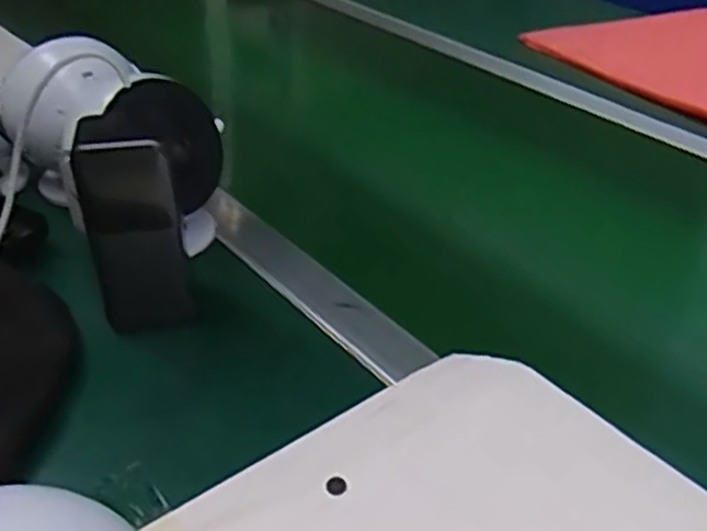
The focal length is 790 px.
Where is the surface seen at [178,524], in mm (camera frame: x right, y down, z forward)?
(-85, 127, 392)

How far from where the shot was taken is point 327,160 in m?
2.053

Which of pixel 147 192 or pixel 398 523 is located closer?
pixel 398 523

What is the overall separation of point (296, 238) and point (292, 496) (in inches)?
65.62

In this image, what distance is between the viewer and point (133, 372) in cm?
48.0

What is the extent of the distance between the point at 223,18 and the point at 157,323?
1.158m

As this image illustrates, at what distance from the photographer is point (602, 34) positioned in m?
1.085

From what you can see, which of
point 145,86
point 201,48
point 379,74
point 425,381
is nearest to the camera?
point 425,381

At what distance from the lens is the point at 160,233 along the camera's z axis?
1.588 ft

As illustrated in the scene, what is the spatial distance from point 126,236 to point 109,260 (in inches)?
0.76

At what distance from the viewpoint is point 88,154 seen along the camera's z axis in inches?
17.77

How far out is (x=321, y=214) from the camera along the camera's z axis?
6.555 feet

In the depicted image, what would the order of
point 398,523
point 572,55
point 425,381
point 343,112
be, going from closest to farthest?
point 398,523 → point 425,381 → point 572,55 → point 343,112

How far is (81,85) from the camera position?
604 mm

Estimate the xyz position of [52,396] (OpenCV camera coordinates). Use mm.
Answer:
(-170, 74, 458)

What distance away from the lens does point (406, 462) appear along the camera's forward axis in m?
0.416

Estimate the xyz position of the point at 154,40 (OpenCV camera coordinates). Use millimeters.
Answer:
(-359, -406, 1451)

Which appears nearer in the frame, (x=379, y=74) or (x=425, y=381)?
(x=425, y=381)

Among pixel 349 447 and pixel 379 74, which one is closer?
pixel 349 447

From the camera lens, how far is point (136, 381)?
0.474 m

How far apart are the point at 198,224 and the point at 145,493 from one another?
25.0 cm

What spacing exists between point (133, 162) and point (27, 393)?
5.73 inches

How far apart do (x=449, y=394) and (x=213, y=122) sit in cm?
28.5
